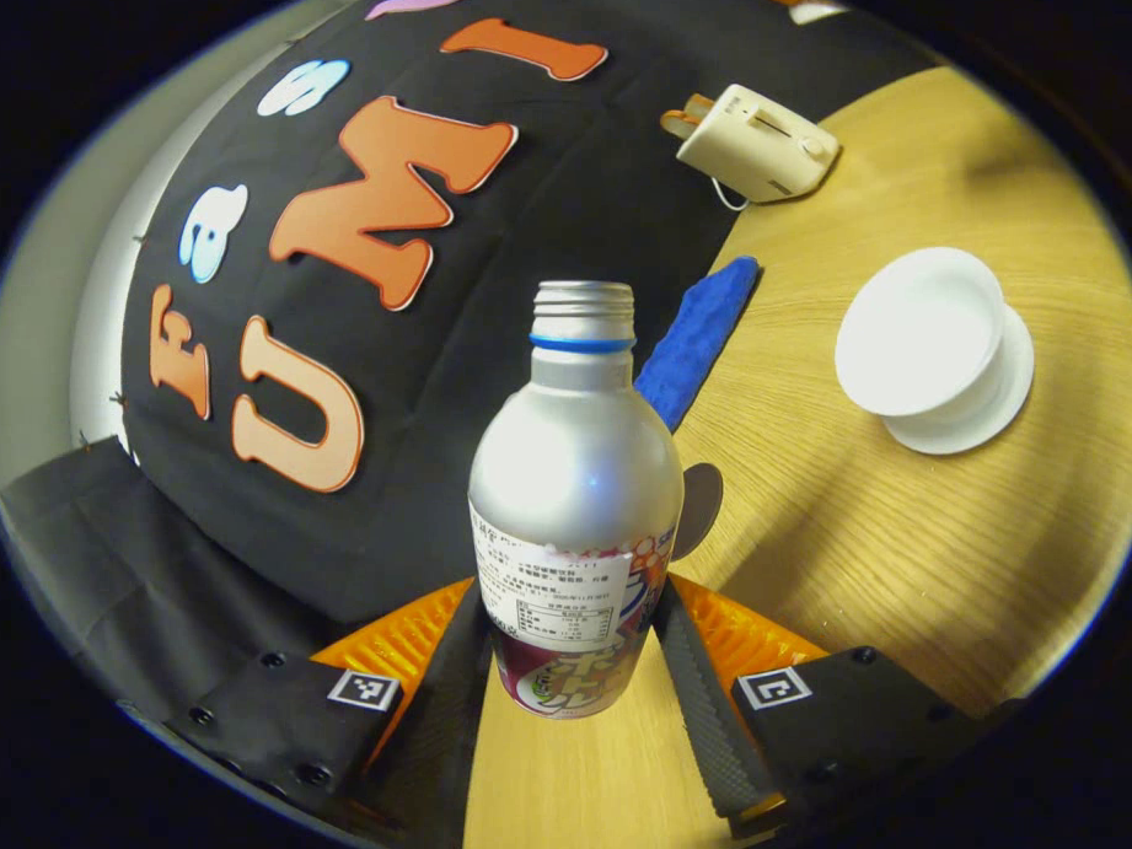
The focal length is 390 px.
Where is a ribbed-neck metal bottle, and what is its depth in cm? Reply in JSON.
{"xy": [575, 479], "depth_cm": 8.1}
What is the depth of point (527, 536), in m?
0.08
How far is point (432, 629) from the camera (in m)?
0.09
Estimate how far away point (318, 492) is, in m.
0.54
